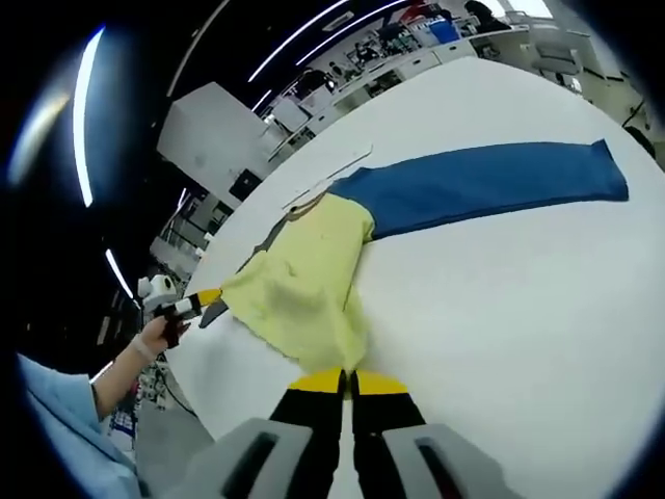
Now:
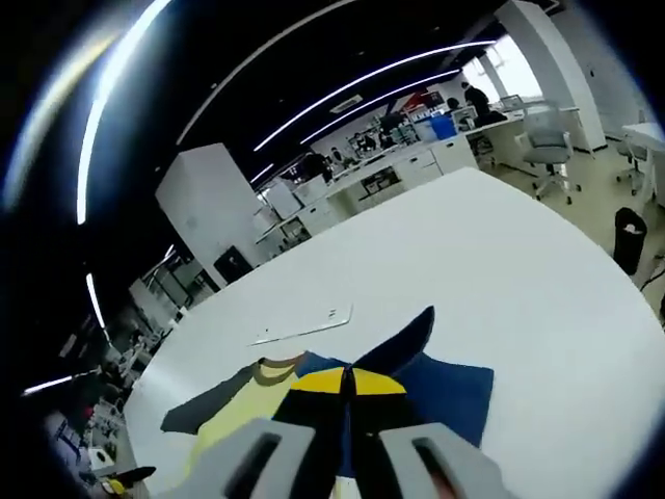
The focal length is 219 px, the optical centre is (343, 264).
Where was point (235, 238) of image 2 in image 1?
[246, 162]
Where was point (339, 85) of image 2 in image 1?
[327, 6]
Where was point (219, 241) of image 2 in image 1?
[231, 168]
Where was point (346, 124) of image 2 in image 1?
[341, 40]
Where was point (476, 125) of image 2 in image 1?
[478, 31]
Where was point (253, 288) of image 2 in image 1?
[275, 179]
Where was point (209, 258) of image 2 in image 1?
[223, 187]
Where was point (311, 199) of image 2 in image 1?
[318, 108]
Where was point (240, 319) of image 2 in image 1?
[267, 203]
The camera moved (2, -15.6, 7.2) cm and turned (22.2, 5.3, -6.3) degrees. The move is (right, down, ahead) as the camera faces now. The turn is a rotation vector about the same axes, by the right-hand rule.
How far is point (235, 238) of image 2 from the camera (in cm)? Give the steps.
Match in image 1: (246, 162)
Lens distortion: too large to triangulate
Depth by eye ≈ 262.8 cm
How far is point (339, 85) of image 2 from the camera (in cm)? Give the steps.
Match in image 1: (327, 6)
Lens distortion: too large to triangulate
Depth by eye ≈ 337.0 cm
